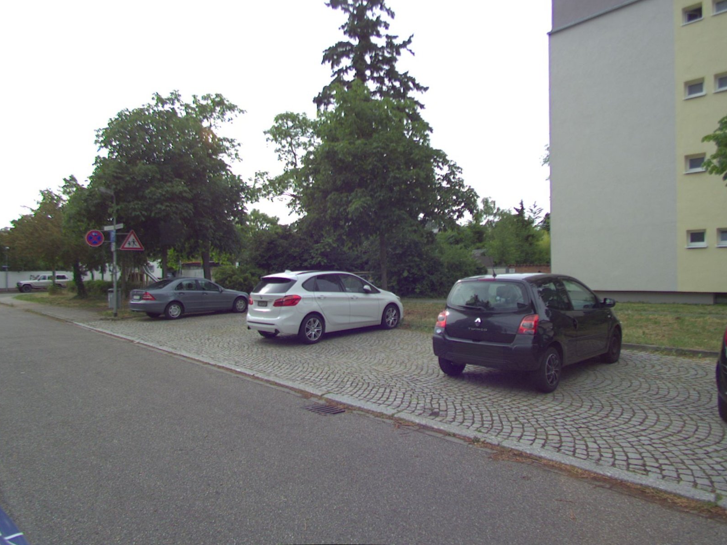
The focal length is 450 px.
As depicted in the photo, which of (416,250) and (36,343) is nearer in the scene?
(36,343)

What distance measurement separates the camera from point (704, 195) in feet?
57.6

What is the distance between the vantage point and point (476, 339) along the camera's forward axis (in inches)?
246

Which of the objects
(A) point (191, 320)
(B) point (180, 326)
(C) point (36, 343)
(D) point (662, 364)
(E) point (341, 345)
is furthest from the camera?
(A) point (191, 320)

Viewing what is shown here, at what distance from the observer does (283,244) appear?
27790mm

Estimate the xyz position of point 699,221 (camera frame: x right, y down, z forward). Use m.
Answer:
(12.46, -1.84, 17.66)

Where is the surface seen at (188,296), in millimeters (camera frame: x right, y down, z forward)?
(-6134, 811, 15548)

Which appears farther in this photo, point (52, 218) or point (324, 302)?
point (52, 218)

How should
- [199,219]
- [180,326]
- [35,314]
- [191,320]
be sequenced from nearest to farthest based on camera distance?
1. [180,326]
2. [191,320]
3. [199,219]
4. [35,314]

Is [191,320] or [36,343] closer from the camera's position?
[36,343]

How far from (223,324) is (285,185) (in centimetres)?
1467

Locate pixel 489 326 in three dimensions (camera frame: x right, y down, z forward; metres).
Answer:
(1.64, 0.68, 6.02)

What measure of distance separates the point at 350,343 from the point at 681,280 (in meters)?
14.8

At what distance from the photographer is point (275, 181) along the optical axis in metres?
28.3

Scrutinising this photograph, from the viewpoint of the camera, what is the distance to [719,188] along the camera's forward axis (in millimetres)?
17238

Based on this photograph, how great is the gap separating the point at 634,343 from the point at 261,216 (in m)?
64.0

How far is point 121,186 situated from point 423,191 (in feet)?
34.6

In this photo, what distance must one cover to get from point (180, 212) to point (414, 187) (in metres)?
8.43

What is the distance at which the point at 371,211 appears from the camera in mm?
12977

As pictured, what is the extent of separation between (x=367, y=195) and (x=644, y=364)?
26.9 ft

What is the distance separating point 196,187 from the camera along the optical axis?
17.3m

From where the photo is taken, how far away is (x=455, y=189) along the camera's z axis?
14.4m

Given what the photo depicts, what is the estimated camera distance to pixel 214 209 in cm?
1780
